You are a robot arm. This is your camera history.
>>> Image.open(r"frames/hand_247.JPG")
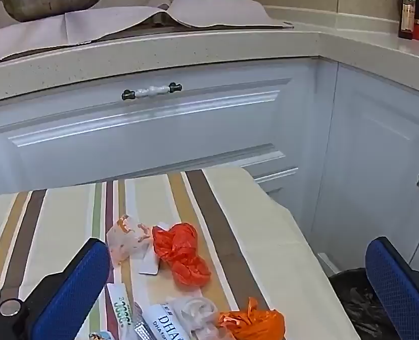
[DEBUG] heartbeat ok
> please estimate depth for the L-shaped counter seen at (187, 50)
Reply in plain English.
It's roughly 56.7 centimeters from the lens.
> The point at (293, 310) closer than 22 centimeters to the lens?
No.
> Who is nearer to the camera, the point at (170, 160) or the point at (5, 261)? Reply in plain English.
the point at (5, 261)
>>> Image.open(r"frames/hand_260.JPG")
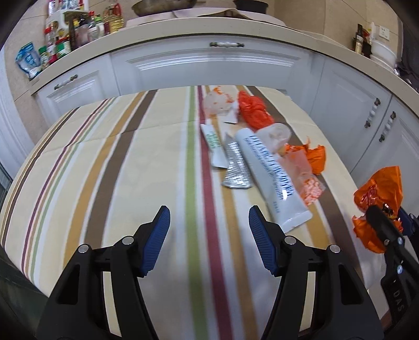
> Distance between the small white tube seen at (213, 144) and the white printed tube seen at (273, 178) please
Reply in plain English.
It comes to 9.6 centimeters.
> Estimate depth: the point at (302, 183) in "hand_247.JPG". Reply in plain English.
I'd estimate 89.3 centimeters.
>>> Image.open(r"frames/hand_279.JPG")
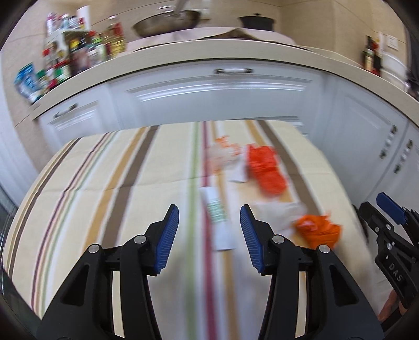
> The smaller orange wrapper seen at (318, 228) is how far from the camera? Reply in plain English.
About 14.5 centimeters from the camera.
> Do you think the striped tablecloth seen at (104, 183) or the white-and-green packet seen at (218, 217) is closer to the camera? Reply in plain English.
Looks like the white-and-green packet.
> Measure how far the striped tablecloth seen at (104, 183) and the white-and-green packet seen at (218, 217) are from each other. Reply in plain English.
I get 22.5 centimeters.
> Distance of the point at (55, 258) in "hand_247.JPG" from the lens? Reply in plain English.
Depth: 37.2 centimeters.
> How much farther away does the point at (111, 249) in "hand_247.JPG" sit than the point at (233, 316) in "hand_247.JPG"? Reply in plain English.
The point at (111, 249) in "hand_247.JPG" is farther by 9.9 centimeters.
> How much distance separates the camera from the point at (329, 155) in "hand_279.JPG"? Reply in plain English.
About 57.5 centimeters from the camera.
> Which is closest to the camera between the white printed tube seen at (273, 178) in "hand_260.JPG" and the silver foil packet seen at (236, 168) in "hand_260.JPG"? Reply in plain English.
Going with the white printed tube.
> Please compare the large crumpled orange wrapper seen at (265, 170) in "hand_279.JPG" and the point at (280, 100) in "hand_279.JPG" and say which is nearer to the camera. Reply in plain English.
That would be the large crumpled orange wrapper seen at (265, 170) in "hand_279.JPG".
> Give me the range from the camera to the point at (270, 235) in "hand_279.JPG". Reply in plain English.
Somewhere near 8.2 centimeters.
